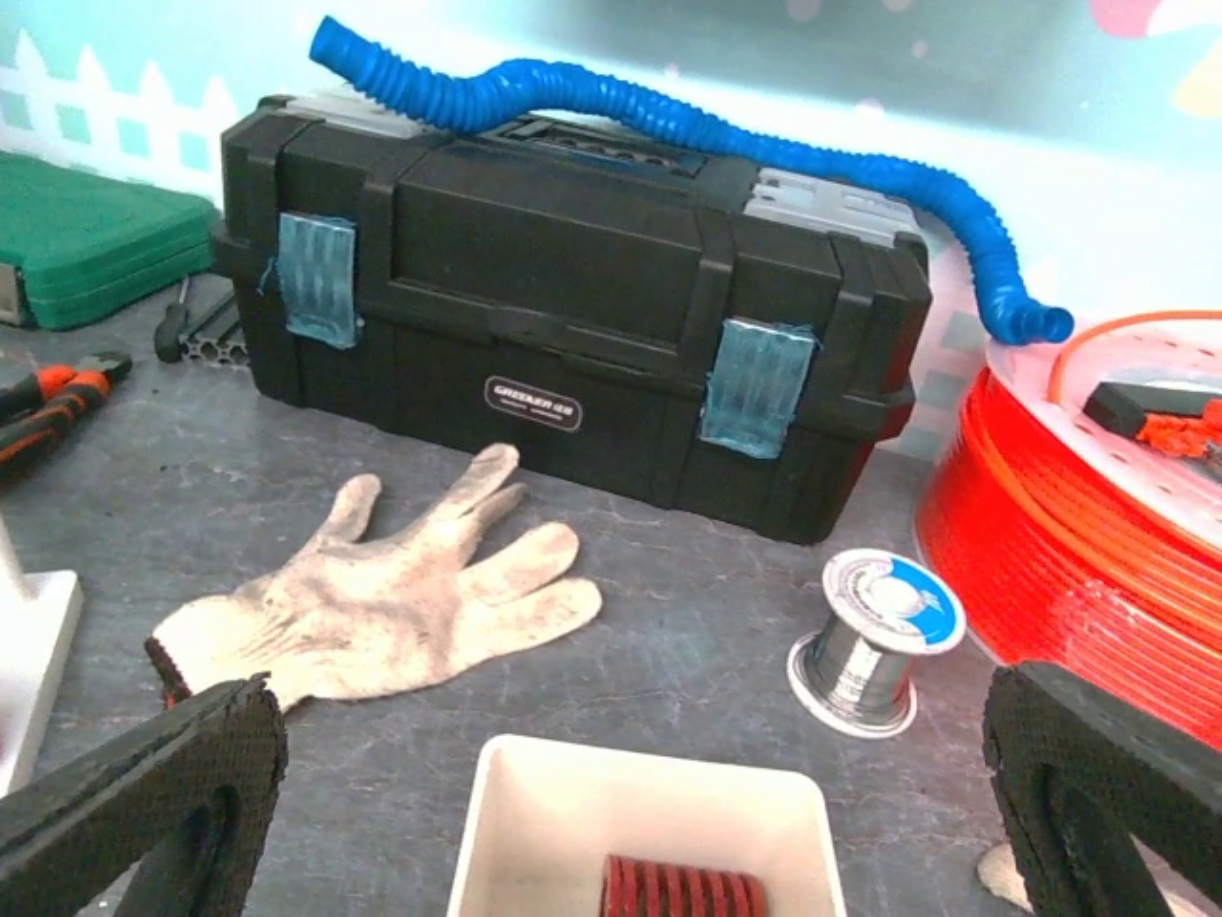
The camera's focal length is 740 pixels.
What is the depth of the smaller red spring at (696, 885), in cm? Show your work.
True span: about 5.3 cm
Endpoints: (604, 885), (762, 885)
Span in pixels = 762 - 604 = 158 px
Depth = focal length * true span / span in pixels = 740 * 5.3 / 158 = 24.8 cm
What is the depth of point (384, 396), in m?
0.46
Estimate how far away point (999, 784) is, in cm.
9.5
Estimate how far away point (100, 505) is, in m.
0.39
